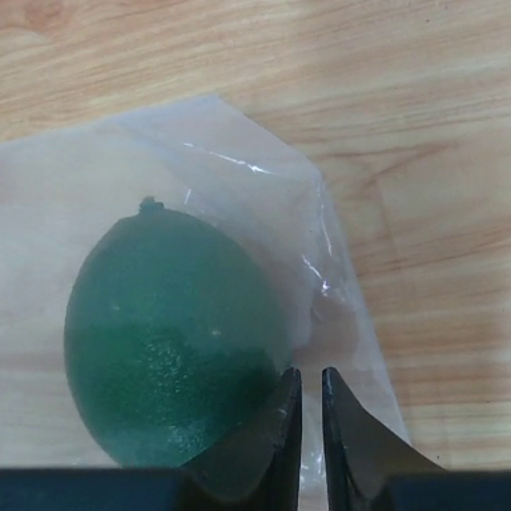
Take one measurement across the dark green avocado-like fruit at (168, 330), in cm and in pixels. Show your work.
Physical size: about 6.4 cm
Edges: (77, 405), (254, 262)
Size in the image = sqrt((254 - 77)^2 + (405 - 262)^2) = 228 px
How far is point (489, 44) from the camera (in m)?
0.148
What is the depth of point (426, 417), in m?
0.172
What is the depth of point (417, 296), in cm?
16.6
